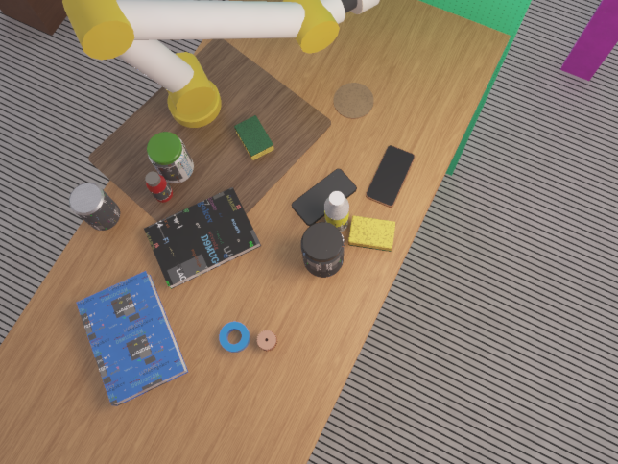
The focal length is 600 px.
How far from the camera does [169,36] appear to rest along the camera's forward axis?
112.3cm

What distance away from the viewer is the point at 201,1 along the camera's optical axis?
3.751 ft

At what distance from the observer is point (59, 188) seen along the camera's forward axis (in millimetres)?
2319

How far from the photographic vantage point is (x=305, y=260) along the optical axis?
1.228 metres

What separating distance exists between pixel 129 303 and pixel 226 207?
0.947 ft

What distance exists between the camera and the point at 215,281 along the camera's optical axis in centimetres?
130.2

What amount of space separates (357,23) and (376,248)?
1.941 ft

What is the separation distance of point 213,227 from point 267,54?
1.545 ft

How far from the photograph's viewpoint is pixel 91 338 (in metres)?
1.239

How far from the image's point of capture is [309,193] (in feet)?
4.426

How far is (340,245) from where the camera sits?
1.182 m

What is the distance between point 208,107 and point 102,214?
0.348 m

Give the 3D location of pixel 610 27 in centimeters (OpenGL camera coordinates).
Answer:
(105.5, 71.5, -208.3)

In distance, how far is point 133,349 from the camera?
122.9 centimetres

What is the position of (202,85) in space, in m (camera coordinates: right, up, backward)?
(-0.232, 0.316, -1.298)

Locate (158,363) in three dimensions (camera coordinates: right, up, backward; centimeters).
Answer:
(-30.3, -26.5, -121.8)

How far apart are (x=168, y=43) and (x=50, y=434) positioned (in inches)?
69.35
